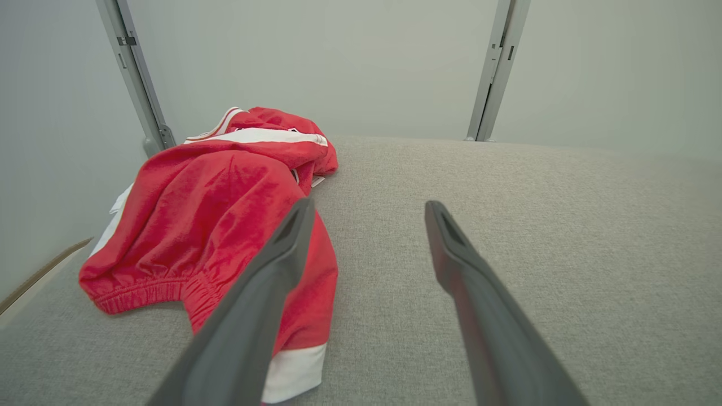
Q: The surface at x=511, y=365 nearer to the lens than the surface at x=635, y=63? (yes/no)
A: Yes.
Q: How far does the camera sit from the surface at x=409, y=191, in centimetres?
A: 34.1cm.
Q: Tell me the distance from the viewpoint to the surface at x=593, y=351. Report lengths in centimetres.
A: 19.3cm.
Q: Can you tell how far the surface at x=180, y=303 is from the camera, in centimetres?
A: 21.7cm.
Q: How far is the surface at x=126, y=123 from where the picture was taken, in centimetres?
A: 68.4cm.
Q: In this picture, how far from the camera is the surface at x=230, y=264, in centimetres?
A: 17.7cm.
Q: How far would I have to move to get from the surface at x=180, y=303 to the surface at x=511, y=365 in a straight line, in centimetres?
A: 24.6cm.
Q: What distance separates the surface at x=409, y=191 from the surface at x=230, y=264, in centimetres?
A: 22.5cm.
